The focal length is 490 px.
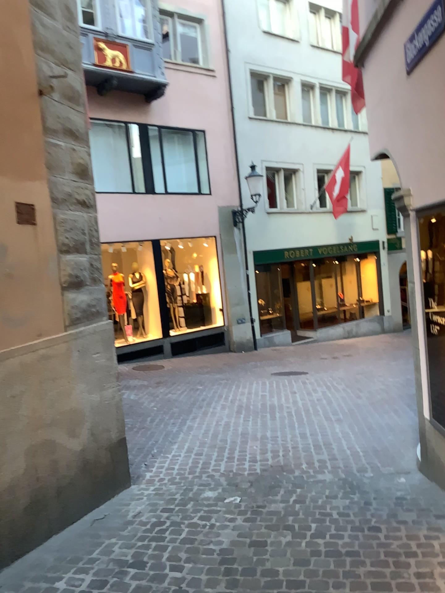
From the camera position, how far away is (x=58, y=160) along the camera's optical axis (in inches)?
137

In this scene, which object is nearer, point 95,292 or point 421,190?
point 421,190

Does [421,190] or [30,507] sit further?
[421,190]

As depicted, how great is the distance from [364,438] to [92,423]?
2.65 metres

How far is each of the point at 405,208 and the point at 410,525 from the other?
2155mm

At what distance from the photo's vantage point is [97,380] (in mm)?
3777

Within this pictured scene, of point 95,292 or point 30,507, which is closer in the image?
point 30,507

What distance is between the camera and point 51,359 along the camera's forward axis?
3.28m

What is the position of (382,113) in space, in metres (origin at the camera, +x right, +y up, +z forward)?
(1.34, 1.48, 4.12)

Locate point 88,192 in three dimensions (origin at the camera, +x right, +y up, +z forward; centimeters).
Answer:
(-104, 76, 383)

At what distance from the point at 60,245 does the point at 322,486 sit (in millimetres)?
2622

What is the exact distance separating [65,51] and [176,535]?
11.4 feet

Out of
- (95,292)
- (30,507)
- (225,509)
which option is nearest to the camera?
(30,507)

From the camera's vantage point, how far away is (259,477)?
398cm

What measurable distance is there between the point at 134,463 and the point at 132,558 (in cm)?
172

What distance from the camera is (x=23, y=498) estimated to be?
2932 mm

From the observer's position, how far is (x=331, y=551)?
273 centimetres

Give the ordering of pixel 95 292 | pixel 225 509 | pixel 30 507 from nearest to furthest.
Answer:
1. pixel 30 507
2. pixel 225 509
3. pixel 95 292

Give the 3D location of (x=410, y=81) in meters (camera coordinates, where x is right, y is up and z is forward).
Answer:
(1.27, 1.41, 3.33)

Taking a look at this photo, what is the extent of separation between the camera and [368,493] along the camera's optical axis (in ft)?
11.6

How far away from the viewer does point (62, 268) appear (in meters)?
3.48

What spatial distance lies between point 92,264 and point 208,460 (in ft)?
6.69

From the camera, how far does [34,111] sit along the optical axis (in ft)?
10.6
